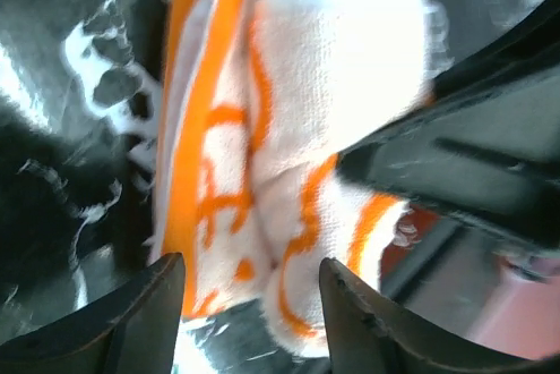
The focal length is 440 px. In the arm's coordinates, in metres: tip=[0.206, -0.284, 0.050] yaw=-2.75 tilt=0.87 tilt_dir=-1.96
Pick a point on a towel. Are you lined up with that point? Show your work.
Towel: pixel (290, 64)
Where the gripper would land if lowered vertically: (215, 248)
Offset right in the picture: about 0.012 m
Offset up in the picture: about 0.065 m
Picture right, in the arm's axes = (cos(yaw), sin(yaw)) = (cos(-2.75), sin(-2.75)) = (-0.924, -0.382)
Picture up, in the arm's axes = (-sin(yaw), cos(yaw)) = (0.382, -0.924)
Move = offset right * picture right + offset up * picture up = 0.012 * (-0.924, -0.382) + 0.065 * (0.382, -0.924) = (0.014, -0.065) m
Goal = tip + move = (0.206, -0.284) + (0.014, -0.065) = (0.220, -0.349) m
Distance to move = sqrt(0.014^2 + (-0.065)^2) = 0.066 m
Lined up (within 0.02 m)? 0.066 >= 0.02, so no
